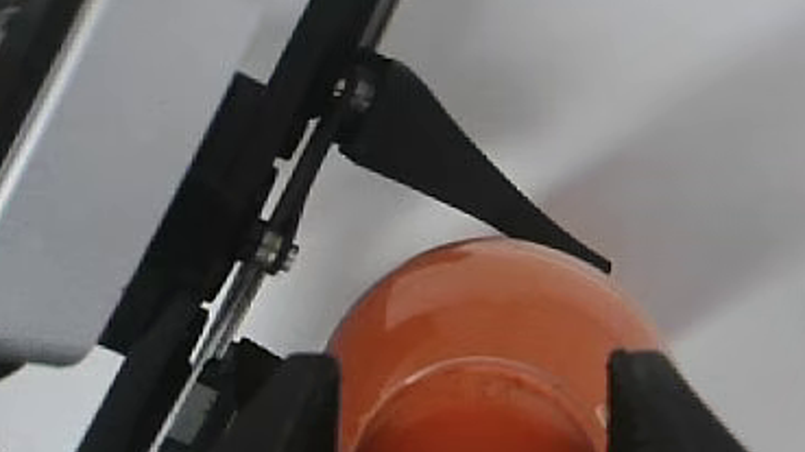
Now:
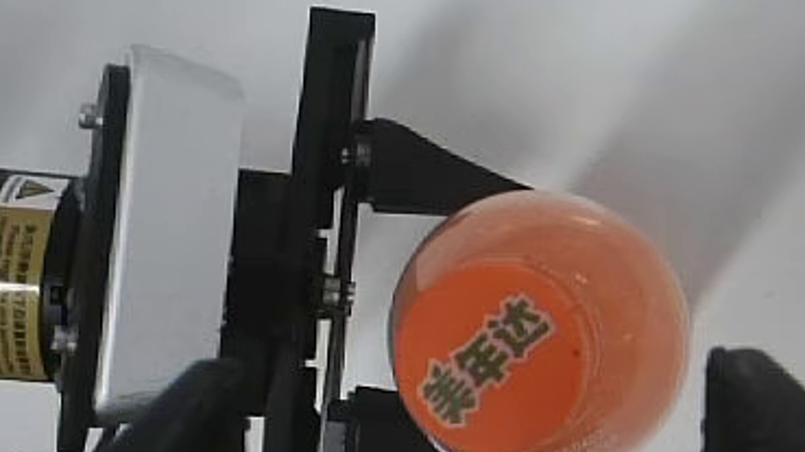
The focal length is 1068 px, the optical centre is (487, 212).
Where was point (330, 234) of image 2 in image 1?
[284, 167]
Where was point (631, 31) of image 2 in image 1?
[679, 46]
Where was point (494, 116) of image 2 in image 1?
[496, 77]
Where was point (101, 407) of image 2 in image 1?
out of view
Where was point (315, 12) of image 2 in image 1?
out of view
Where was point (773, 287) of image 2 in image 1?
[717, 375]
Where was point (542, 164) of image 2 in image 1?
[527, 151]
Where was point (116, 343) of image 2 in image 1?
out of view
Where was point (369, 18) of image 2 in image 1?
out of view
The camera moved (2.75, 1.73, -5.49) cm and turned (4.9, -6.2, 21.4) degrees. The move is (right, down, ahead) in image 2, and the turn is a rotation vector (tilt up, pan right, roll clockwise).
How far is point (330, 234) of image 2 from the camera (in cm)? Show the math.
In image 1: (284, 167)
Lens distortion: small
Corrected for the turn = (284, 167) rotated by (-4.9, 6.2, -21.4) degrees = (413, 311)
Shift in x = 413 - 330 = 83 px
Pixels from centre = 413 - 487 = -74 px
Depth = (focal length * move right - pixels from centre * move ahead) / shift = (1068 * 2.75 - (-74) * (-5.49)) / 83 = (2937 - 406.26) / 83 = 2530.74 / 83 = 30.5 cm
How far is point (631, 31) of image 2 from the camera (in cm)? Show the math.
In image 1: (679, 46)
Lens distortion: small
Corrected for the turn = (679, 46) rotated by (-4.9, 6.2, -21.4) degrees = (737, 53)
Shift in x = 737 - 631 = 106 px
Pixels from centre = 737 - 487 = 250 px
Depth = (focal length * move right - pixels from centre * move ahead) / shift = (1068 * 2.75 - 250 * (-5.49)) / 106 = (2937 - (-1372.5)) / 106 = 4309.5 / 106 = 40.7 cm
